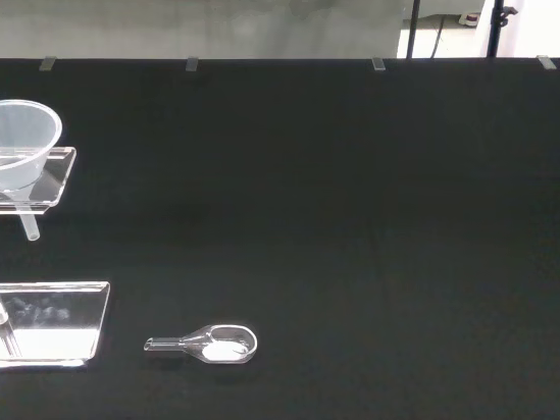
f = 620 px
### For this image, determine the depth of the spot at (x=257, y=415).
551 millimeters

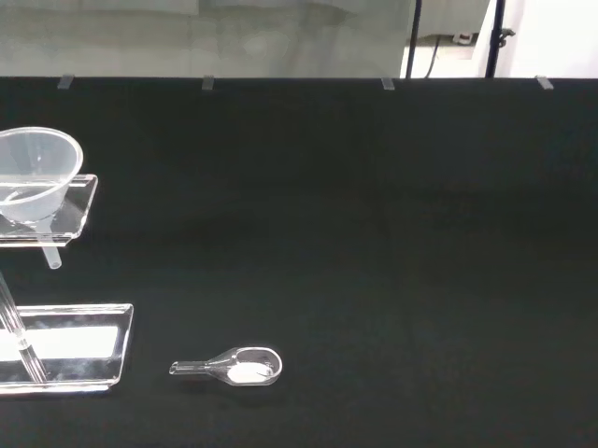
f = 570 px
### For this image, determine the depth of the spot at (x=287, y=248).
688 millimeters

